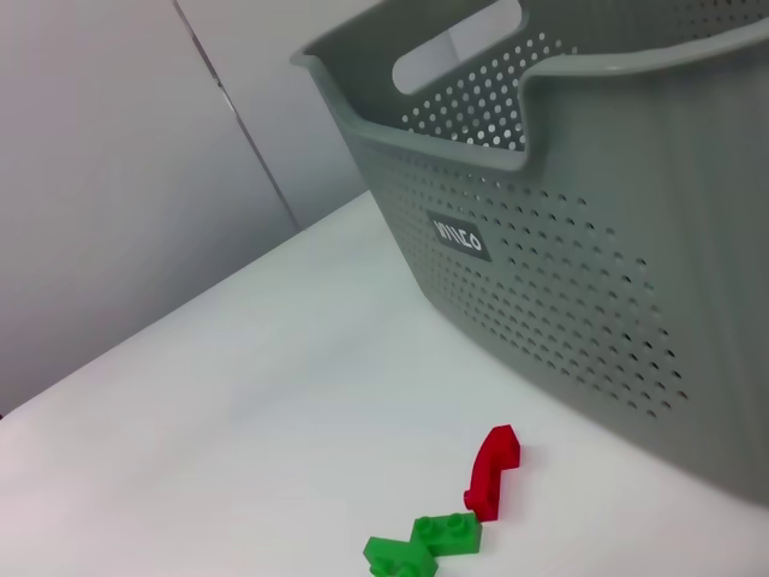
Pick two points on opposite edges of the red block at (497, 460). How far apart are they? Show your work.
Actual span ≈ 4.8 cm
Endpoints: (475, 514), (511, 427)
Span in the image = √((511 - 475)² + (514 - 427)²) = 94 px
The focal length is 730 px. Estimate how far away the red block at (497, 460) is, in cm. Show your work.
Distance = focal length · actual span / span in the image = 730 · 4.8 / 94 = 37.3 cm
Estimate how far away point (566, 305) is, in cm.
31.2
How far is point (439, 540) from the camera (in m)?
0.342
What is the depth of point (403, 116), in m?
0.518
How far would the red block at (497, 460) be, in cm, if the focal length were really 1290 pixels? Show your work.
Distance = focal length · actual span / span in the image = 1290 · 4.8 / 94 = 65.9 cm
